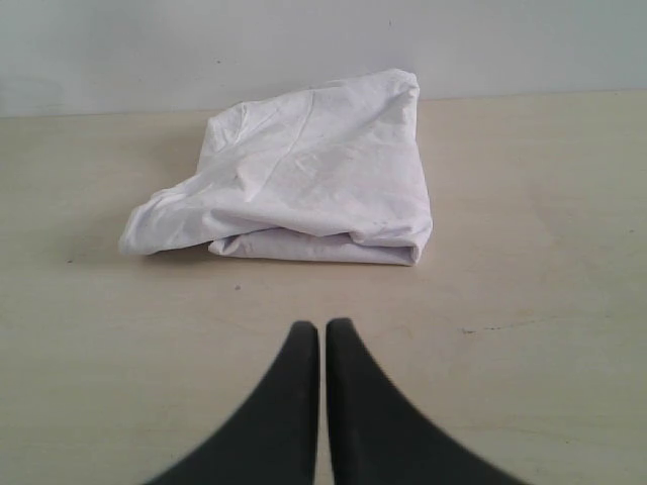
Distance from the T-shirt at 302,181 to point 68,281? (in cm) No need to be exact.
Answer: 22 centimetres
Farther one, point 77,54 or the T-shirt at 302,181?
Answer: point 77,54
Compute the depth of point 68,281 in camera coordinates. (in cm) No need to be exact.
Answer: 42 centimetres
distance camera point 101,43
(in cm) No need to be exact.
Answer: 65 centimetres
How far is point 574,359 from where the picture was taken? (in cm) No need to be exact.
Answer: 32 centimetres
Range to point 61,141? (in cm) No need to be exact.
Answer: 65 centimetres
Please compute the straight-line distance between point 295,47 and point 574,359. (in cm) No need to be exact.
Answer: 48 centimetres
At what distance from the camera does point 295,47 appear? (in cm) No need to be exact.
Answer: 63 centimetres
